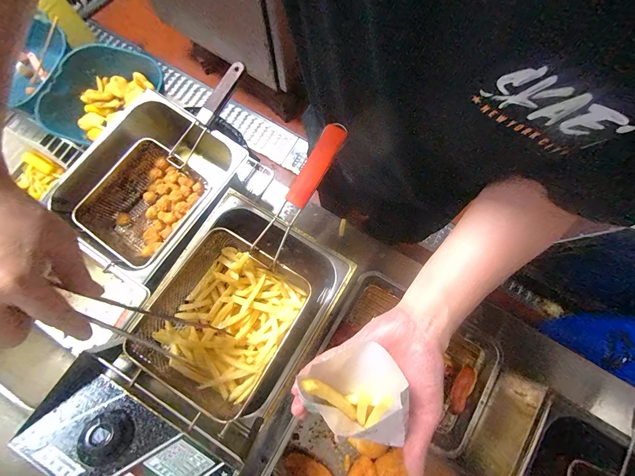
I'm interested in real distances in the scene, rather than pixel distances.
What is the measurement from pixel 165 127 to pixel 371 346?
1.957ft

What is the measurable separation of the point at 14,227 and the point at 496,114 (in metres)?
0.385

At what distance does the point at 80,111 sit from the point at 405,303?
90.4cm

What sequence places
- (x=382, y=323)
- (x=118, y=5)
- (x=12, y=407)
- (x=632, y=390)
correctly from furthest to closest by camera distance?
(x=118, y=5)
(x=632, y=390)
(x=12, y=407)
(x=382, y=323)

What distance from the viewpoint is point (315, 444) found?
60.6 cm

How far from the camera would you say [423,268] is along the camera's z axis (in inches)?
13.41

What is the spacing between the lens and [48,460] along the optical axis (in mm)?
333

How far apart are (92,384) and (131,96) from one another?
2.221ft

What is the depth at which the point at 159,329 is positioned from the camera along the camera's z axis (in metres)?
0.455

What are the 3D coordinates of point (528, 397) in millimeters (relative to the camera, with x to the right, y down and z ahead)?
(380, 288, 516)

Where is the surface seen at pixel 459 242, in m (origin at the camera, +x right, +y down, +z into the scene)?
(0.166, 0.005, 0.333)

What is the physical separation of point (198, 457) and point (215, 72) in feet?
6.027

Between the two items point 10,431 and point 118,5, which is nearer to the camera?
point 10,431

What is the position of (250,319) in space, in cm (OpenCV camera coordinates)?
(-11.4, 13.7, 48.3)

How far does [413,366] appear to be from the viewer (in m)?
0.282

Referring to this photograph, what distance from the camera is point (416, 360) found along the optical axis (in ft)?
0.931

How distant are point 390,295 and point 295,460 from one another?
40.0cm

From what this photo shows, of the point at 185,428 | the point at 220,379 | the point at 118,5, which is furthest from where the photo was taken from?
the point at 118,5

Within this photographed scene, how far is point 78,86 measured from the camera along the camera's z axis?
704 millimetres

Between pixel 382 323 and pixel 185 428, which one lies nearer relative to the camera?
pixel 382 323

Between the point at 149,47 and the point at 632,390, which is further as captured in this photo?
the point at 149,47

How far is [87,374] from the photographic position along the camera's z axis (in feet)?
1.275

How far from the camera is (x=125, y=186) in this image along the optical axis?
60.8 centimetres
